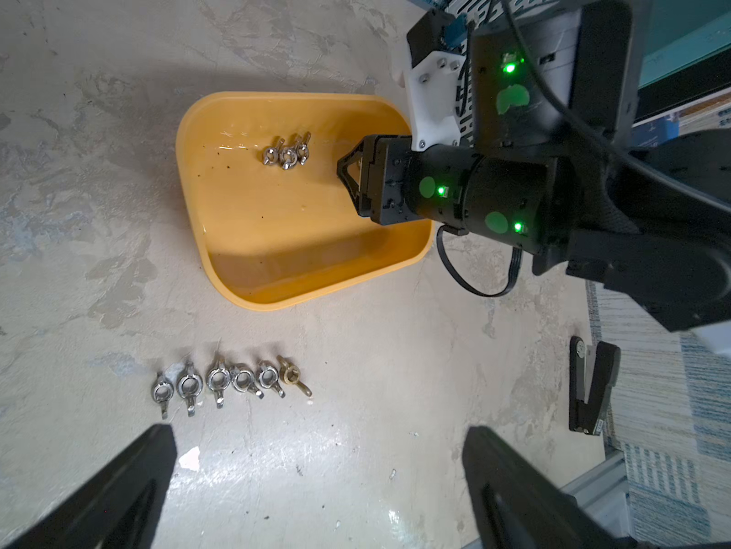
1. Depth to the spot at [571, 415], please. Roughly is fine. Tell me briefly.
The distance from the camera to the spot at [571, 415] is 23 inches.
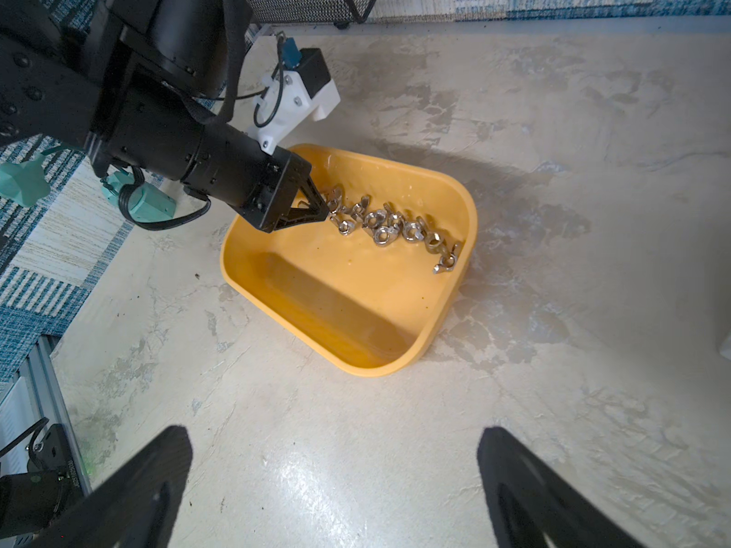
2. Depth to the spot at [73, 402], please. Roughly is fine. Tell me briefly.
The distance from the camera to the spot at [73, 402] is 17 inches.
